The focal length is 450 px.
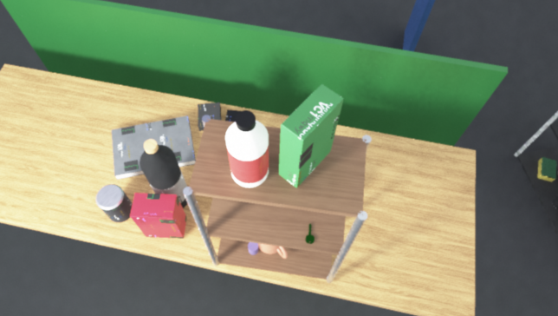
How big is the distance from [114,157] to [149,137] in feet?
0.386

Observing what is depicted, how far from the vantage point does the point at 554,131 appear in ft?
7.050

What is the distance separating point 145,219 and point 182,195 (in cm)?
14.2

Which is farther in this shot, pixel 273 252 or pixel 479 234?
pixel 479 234

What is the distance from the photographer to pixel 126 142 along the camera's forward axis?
4.482 ft

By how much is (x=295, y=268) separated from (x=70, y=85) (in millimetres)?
956

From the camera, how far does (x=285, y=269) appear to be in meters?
1.209

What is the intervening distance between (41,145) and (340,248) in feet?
3.222

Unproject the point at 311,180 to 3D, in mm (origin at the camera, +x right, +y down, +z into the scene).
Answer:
(58, 39, 809)

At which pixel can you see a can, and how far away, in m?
[114,202], 1.183 m

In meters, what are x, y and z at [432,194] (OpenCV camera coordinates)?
(0.449, 0.105, 1.333)

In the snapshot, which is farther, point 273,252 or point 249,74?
point 249,74

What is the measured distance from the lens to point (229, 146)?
69.9 centimetres

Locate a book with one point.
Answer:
[156,130]

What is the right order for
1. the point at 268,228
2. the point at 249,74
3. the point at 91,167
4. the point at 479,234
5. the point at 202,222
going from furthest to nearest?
the point at 479,234
the point at 249,74
the point at 91,167
the point at 268,228
the point at 202,222

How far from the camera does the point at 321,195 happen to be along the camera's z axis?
79.5cm

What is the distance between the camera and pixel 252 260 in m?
1.219

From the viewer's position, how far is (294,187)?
802 millimetres

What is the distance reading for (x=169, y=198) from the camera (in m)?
1.133

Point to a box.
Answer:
[308,134]
